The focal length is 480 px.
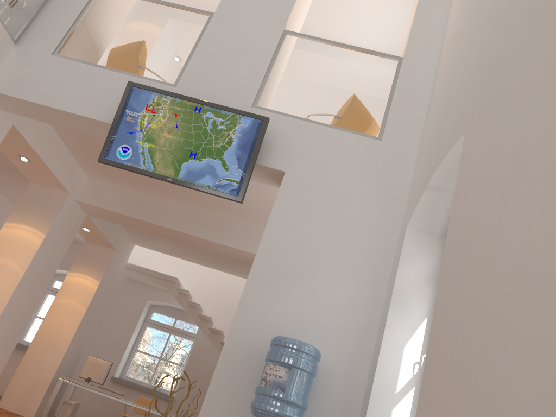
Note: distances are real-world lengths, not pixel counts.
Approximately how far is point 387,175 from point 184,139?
74.2 inches

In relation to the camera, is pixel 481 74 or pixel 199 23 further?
pixel 199 23

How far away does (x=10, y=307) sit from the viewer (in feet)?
20.4

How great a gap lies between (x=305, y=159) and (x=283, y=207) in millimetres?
540

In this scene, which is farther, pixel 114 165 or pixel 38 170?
pixel 38 170

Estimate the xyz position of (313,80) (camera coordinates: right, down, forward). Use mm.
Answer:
(357, -1305, 4915)

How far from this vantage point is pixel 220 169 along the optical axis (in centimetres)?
428

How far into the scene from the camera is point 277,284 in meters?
3.95

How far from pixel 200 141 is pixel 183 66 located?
109 cm

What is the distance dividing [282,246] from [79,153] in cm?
381

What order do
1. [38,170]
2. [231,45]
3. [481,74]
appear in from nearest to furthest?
[481,74], [231,45], [38,170]

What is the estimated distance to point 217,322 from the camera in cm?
1019

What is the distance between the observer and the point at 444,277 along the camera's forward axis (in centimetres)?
221

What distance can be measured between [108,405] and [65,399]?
1.78m

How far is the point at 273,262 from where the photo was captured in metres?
4.03

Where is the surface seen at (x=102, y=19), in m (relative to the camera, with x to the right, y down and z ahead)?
(-1.92, -2.07, 5.27)

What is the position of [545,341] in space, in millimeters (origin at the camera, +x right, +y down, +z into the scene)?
(626, 311, 1128)

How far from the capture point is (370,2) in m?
7.31

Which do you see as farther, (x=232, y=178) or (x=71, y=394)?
(x=71, y=394)

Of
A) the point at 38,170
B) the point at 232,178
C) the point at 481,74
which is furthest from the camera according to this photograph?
the point at 38,170

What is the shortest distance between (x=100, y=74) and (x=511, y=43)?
157 inches

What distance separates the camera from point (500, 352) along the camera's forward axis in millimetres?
1363

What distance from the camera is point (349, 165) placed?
4453 mm
